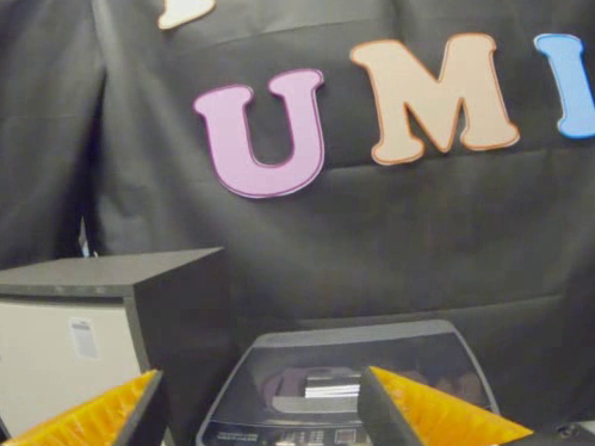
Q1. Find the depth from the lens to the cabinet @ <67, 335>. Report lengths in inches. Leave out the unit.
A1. 15.3

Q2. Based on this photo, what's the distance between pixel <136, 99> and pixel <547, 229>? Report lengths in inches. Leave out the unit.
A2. 41.2

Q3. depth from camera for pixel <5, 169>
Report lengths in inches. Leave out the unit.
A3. 25.8

